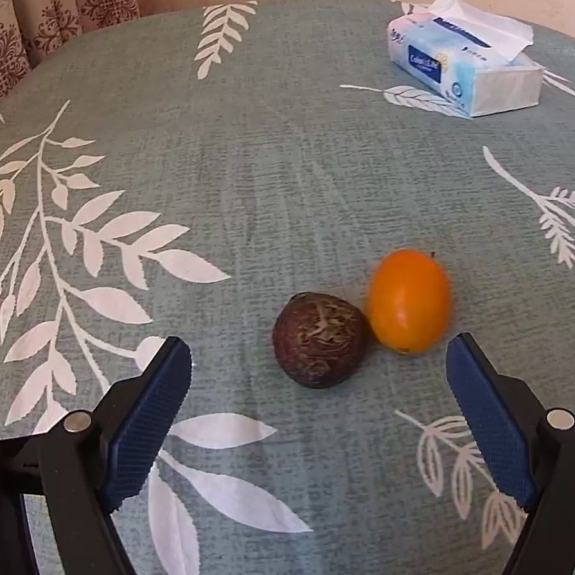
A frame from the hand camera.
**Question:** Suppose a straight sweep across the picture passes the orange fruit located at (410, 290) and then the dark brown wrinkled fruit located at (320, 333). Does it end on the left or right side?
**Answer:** left

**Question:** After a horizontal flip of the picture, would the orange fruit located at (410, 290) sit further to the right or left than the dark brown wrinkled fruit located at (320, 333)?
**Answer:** left

